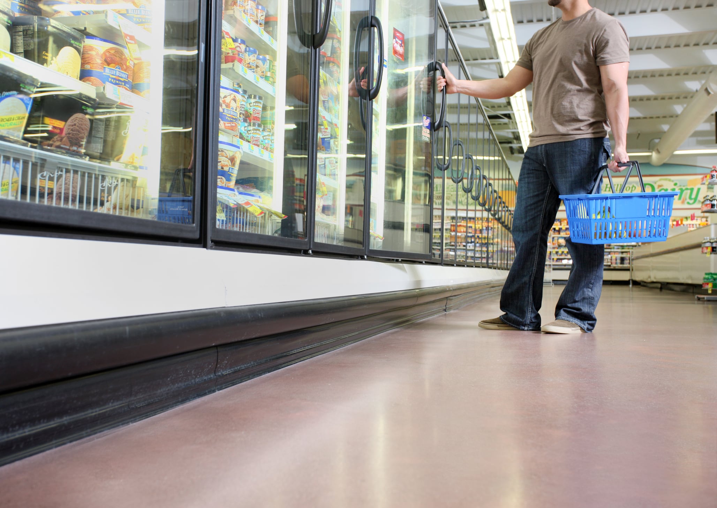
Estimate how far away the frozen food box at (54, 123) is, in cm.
116.3
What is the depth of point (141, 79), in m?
1.378
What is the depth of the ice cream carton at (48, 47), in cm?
124.8
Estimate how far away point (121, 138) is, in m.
1.295
